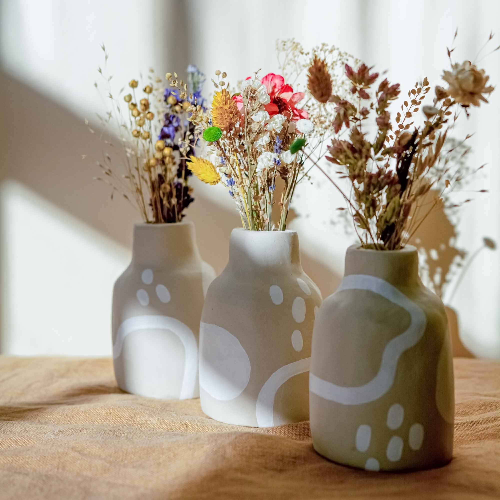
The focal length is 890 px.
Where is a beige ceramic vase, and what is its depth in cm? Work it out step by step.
Location: (383, 367)
Opposite edges: (377, 251), (385, 469)
Size in the image = sqrt((385 - 377)^2 + (469 - 251)^2) = 218 px
Physical size ≈ 14.7 cm
Depth = focal length * physical size / size in the image = 890 * 14.7 / 218 = 60.0 cm
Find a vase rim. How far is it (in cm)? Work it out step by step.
Location: (385, 252)
Opposite edges: (347, 248), (418, 250)
Size in the image = sqrt((418 - 347)^2 + (250 - 248)^2) = 71 px
Physical size ≈ 4.9 cm
Depth = focal length * physical size / size in the image = 890 * 4.9 / 71 = 61.4 cm
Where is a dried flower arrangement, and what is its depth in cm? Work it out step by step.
Location: (399, 150)
Opposite edges: (362, 246), (455, 34)
Size in the image = sqrt((455 - 362)^2 + (246 - 34)^2) = 232 px
Physical size ≈ 15.9 cm
Depth = focal length * physical size / size in the image = 890 * 15.9 / 232 = 61.0 cm
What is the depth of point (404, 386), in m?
0.59
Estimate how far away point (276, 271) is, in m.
0.70
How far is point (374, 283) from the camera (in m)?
0.60
